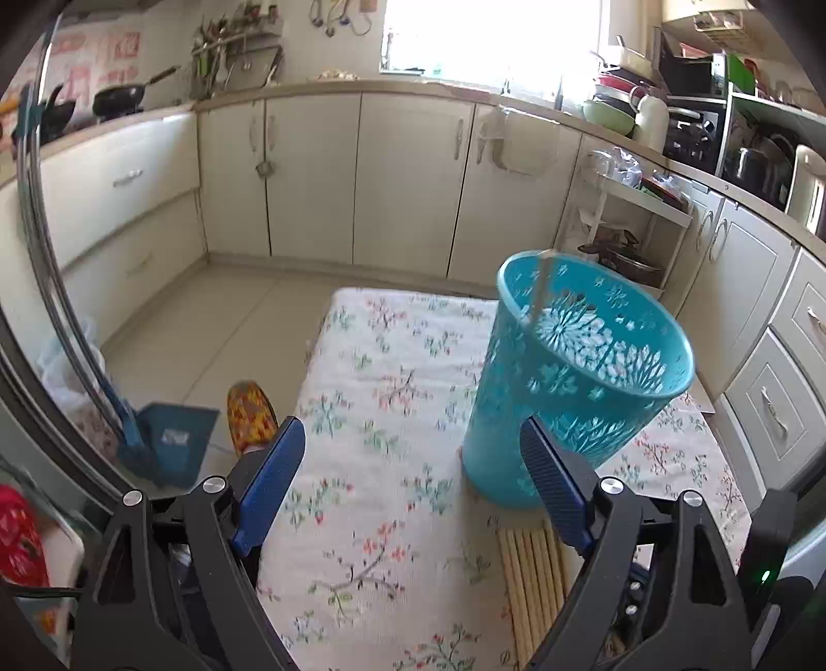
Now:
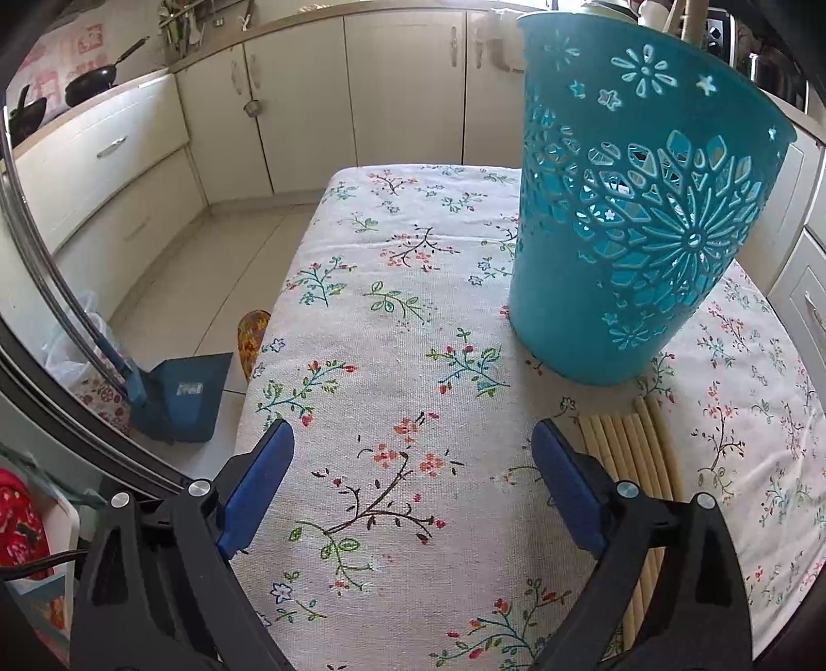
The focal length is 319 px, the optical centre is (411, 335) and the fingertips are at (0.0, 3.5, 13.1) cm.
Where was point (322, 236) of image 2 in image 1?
[327, 368]
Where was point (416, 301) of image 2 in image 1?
[396, 440]
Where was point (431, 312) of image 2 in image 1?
[406, 449]
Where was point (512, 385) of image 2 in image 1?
[455, 508]
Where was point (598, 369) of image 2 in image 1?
[517, 499]
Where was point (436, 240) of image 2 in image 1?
[416, 383]
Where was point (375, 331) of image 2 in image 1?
[366, 461]
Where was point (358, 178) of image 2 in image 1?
[357, 305]
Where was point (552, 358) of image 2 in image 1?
[485, 490]
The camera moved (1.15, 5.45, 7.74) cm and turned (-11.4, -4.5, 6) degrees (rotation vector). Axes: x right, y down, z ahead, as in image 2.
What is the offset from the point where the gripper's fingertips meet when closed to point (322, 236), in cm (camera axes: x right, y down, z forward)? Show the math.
In image 1: (327, 368)
Lens distortion: too large to triangulate
Depth ≈ 22.9 cm
Right of the camera ≈ -6.8 cm
Down from the camera ≈ -7.6 cm
Offset = (right, down, depth) − fingertips = (-6.8, -7.6, 22.9) − (0.0, 3.5, 13.1) = (-6.8, -11.1, 9.8) cm
Would closing now pinch that exact spot? no
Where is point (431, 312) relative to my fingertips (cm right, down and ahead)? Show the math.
In image 1: (406, 449)
Lens distortion: too large to triangulate
Depth ≈ 18.2 cm
Right of the camera = (x − centre x) × depth / focal length = (431 − 411) × 18.2 / 319 = 1.1 cm
Down from the camera = (y − centre y) × depth / focal length = (312 − 335) × 18.2 / 319 = -1.3 cm
Offset = (right, down, depth) − fingertips = (1.1, -1.3, 18.2) − (0.0, 3.5, 13.1) = (1.1, -4.8, 5.1) cm
Would closing now pinch that exact spot? no
